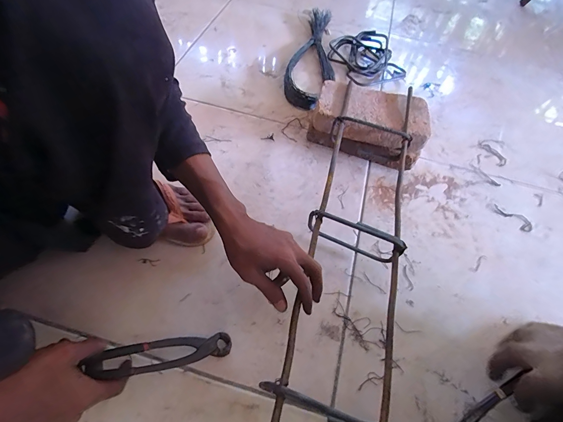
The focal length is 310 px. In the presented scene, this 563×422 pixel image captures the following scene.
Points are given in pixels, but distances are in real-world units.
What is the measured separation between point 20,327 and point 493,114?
0.94 meters

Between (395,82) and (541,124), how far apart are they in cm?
35.5

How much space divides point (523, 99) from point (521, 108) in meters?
0.04

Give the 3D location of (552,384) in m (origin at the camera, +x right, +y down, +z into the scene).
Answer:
(0.307, 0.196, 0.349)

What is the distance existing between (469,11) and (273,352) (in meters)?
1.24

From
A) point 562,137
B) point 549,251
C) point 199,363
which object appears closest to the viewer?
point 199,363

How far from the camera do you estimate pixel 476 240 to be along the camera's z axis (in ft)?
1.79

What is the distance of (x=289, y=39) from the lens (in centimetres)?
83.3

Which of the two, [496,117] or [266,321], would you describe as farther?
[496,117]

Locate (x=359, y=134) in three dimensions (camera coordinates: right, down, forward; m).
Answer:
(0.145, -0.142, 0.571)

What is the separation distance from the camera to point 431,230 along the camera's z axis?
0.55m

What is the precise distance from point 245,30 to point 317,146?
0.44 metres

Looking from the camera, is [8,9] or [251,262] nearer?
[8,9]

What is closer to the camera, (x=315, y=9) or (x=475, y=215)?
(x=475, y=215)

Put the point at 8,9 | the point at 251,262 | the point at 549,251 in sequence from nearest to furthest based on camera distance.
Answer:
the point at 8,9, the point at 251,262, the point at 549,251

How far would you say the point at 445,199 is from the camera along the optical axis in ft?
1.97

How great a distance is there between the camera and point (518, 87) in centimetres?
79.8

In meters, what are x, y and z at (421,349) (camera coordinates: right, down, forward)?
(0.199, 0.197, 0.440)

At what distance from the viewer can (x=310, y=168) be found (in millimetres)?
605

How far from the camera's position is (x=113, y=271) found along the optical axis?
18.09 inches

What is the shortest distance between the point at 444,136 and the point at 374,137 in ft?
0.75

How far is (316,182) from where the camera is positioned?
1.927ft

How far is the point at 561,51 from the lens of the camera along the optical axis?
38.82 inches
